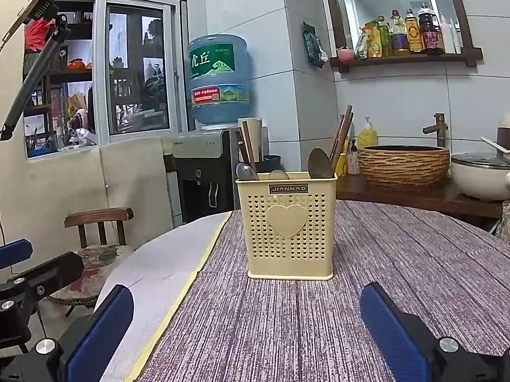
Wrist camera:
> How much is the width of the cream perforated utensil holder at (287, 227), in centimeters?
12.9 centimeters.
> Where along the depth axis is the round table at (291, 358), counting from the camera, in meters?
0.258 meters.
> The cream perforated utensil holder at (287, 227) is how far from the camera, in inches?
15.7 inches.
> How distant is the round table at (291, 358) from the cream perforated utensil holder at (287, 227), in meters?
0.188 meters.
